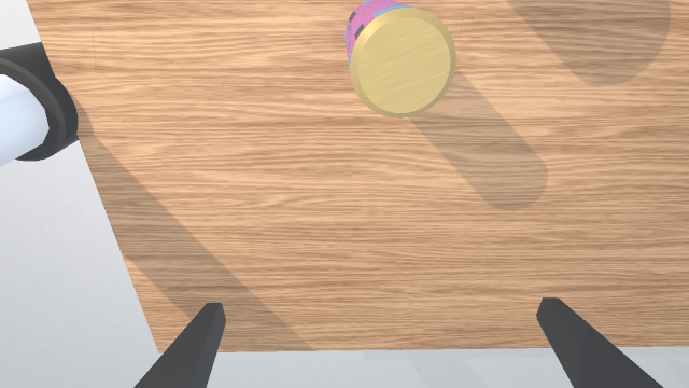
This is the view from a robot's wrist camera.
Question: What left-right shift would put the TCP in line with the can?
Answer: right 0.018 m

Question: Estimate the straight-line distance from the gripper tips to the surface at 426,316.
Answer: approximately 0.393 m

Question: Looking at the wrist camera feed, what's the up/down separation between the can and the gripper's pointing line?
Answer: up 0.041 m

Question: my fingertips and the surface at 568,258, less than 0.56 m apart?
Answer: yes

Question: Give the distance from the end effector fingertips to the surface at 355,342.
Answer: approximately 0.417 m

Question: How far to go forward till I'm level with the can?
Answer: approximately 0.118 m

